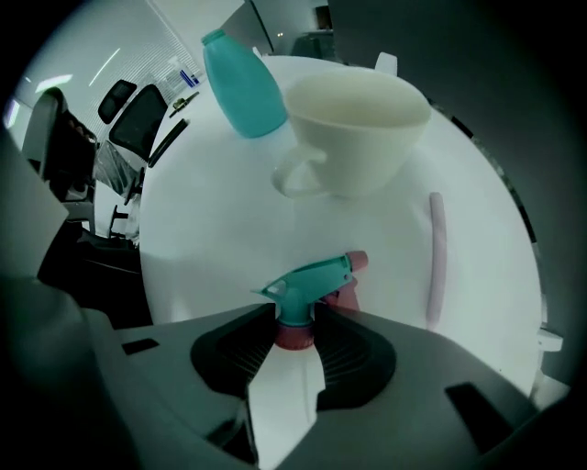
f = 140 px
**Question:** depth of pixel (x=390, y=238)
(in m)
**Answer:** 0.106 metres

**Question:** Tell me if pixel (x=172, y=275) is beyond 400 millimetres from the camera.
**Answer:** No

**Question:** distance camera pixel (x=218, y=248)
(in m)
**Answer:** 0.142 metres

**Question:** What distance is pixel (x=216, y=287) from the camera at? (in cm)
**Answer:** 13.2 centimetres

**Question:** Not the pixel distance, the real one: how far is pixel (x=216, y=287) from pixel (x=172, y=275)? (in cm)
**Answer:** 8.7 centimetres

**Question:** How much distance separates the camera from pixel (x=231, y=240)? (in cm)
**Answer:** 14.0 centimetres

